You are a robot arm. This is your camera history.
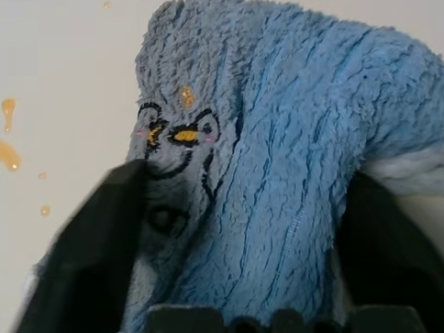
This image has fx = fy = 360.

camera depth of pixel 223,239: 10.5 centimetres
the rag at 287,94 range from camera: 10.8 centimetres
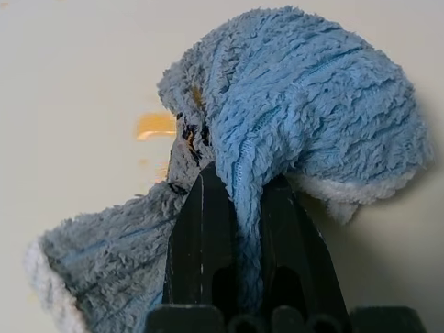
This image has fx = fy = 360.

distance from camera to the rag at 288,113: 10.5 centimetres
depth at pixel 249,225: 9.6 centimetres
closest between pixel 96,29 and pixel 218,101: pixel 218,101
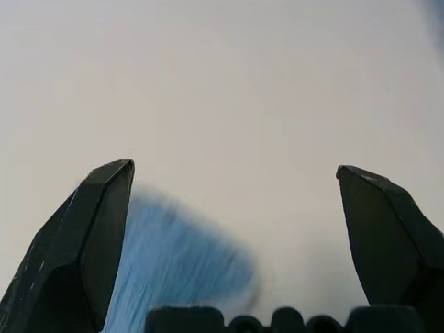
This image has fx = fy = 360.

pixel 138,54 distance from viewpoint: 36.8 centimetres
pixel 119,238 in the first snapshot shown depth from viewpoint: 8.6 centimetres
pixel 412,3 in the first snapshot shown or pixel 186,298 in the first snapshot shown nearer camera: pixel 186,298 in the first snapshot shown
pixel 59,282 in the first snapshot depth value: 7.0 centimetres
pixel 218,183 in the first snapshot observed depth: 11.0 centimetres
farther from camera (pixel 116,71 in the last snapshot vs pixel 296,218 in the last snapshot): pixel 116,71 in the last snapshot
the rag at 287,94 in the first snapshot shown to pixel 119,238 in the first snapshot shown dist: 6.3 centimetres
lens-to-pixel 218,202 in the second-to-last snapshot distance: 9.7 centimetres
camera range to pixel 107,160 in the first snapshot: 15.4 centimetres
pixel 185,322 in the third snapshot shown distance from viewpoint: 6.2 centimetres
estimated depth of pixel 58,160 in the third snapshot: 27.1 centimetres
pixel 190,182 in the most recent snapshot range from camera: 27.3 centimetres
